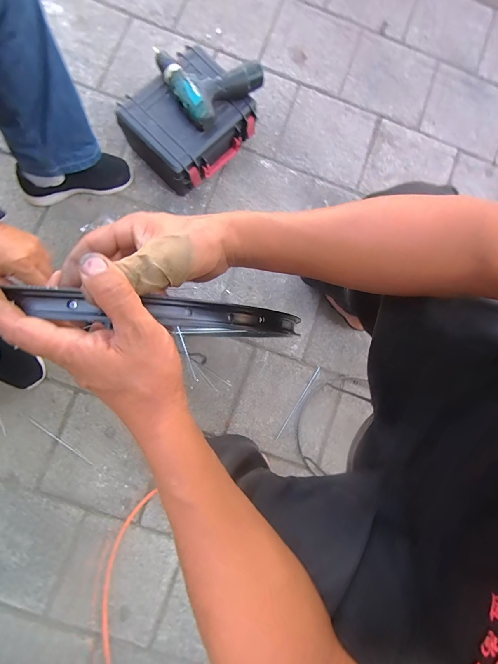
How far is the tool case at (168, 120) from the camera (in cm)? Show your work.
Endpoints: (152, 170), (259, 63)
True size ≈ 36.2 cm
Size in pixels = sqrt((259 - 152)^2 + (170 - 63)^2) = 151 px
Focal length ≈ 320 px
Distance from the camera = focal length * true size / size in pixels = 320 * 36.2 / 151 = 76.7 cm
